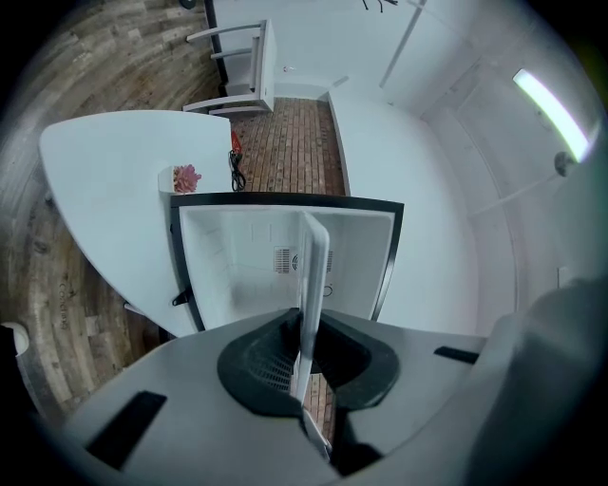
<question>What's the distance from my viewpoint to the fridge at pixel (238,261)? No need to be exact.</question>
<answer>0.45 meters.</answer>
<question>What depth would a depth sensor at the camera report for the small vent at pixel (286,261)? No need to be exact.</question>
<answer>0.47 meters.</answer>
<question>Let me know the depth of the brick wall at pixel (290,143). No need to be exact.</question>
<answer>1.20 meters.</answer>
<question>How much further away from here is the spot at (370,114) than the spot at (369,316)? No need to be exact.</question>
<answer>0.98 meters.</answer>
